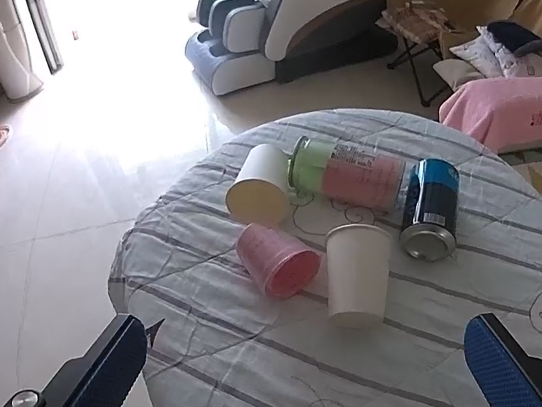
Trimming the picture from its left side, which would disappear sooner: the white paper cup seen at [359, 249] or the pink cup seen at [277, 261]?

The pink cup.

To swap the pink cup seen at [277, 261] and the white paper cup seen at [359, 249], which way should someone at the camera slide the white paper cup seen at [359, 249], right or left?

Left.

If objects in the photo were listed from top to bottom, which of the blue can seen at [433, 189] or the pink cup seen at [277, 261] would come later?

The pink cup.

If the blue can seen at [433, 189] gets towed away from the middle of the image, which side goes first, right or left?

Right.

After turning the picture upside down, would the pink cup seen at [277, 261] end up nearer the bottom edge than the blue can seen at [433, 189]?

No.

